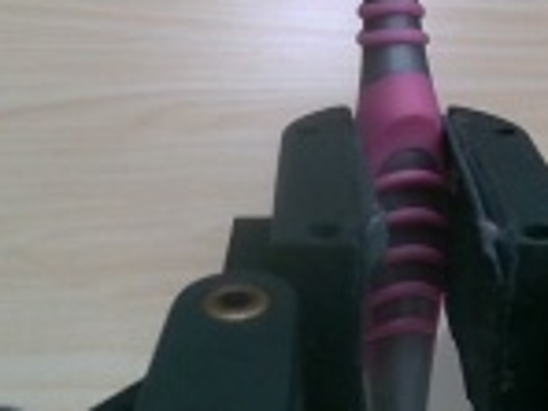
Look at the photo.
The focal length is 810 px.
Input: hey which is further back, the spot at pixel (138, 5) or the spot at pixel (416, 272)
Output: the spot at pixel (138, 5)
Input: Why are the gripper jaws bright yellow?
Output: They aren't yellow; they're dark, nearly black.
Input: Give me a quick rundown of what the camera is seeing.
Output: A slim handled object is held upright in the frame between two dark gripper jaws. Behind it is a plain, pale surface, with nothing else lying on it. The image is a bit blurry.
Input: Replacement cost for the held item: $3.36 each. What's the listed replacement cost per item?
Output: The listed replacement cost is $3.36 each.
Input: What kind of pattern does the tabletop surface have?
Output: Light wood grain
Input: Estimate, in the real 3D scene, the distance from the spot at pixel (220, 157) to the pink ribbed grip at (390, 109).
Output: 10.1 inches
